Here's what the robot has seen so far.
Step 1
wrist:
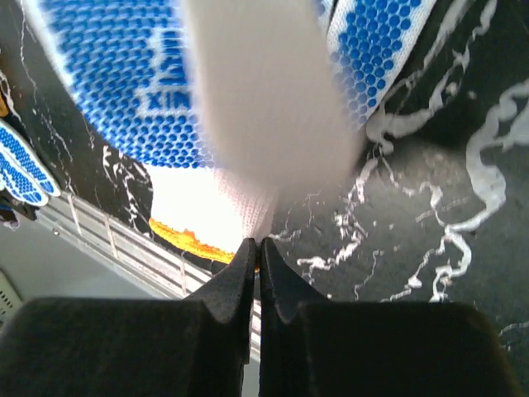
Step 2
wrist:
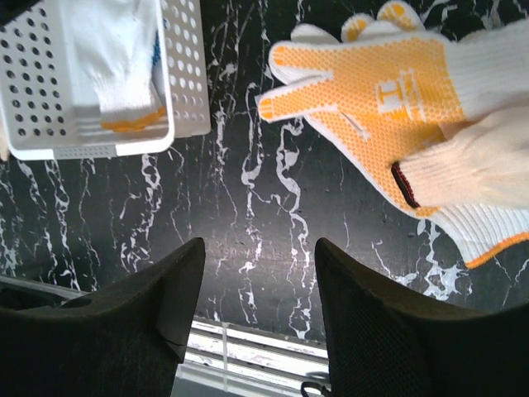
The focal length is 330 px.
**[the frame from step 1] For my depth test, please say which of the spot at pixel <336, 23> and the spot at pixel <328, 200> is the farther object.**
The spot at pixel <328, 200>.

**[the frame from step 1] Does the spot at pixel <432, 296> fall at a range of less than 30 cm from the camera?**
Yes.

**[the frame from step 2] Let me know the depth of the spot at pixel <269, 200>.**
Roughly 34.2 cm.

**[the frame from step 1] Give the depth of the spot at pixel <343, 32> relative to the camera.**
Roughly 12.1 cm.

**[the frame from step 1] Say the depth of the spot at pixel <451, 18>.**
Roughly 10.8 cm.

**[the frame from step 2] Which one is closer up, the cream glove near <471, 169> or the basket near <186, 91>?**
The cream glove.

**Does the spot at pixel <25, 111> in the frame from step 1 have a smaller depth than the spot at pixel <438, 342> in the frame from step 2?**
No.

